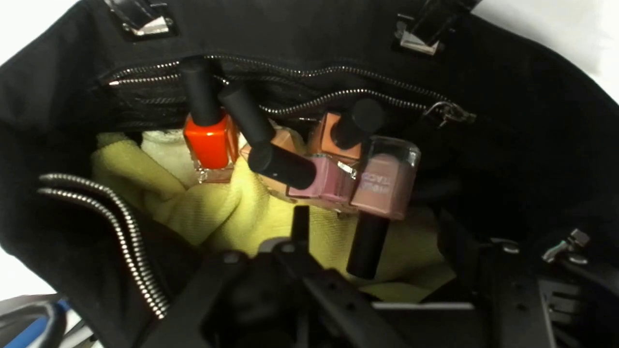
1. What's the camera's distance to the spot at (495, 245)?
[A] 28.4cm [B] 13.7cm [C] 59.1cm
B
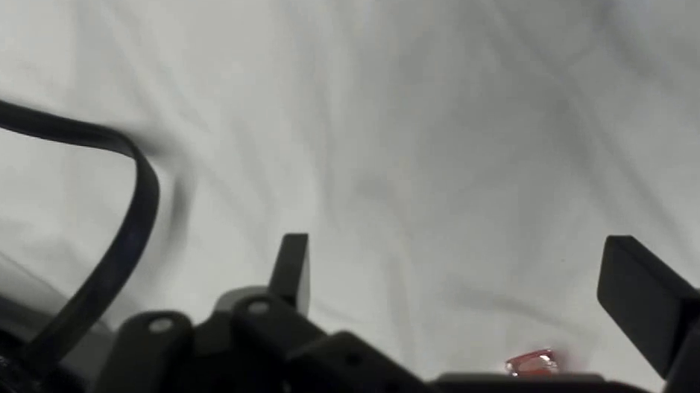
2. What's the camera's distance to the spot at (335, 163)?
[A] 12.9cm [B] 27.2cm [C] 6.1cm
B
